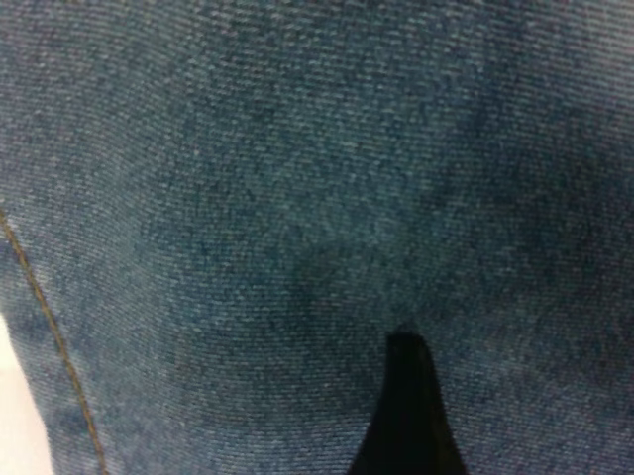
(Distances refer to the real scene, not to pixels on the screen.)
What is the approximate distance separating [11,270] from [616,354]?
126 millimetres

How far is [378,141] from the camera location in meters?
0.11

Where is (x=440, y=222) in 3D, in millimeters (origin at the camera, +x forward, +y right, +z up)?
(115, 22, 4)

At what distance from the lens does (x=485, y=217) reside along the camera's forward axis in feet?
0.38

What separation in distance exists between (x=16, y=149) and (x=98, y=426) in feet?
0.21

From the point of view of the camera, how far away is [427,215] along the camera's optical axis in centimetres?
11.5

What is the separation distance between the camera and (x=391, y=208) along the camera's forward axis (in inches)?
4.52

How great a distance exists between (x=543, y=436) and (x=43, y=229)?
0.11 metres

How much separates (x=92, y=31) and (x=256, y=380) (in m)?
0.07

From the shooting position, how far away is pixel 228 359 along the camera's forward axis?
12.3 centimetres

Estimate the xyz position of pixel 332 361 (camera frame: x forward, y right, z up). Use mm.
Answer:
(124, 2, -24)

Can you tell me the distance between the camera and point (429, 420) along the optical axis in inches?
3.67

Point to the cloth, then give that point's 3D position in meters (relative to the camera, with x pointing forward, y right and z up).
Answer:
(298, 198), at (0.116, -0.005, 0.009)

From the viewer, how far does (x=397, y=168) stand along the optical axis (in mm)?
113

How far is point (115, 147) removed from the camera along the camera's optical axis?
0.392ft
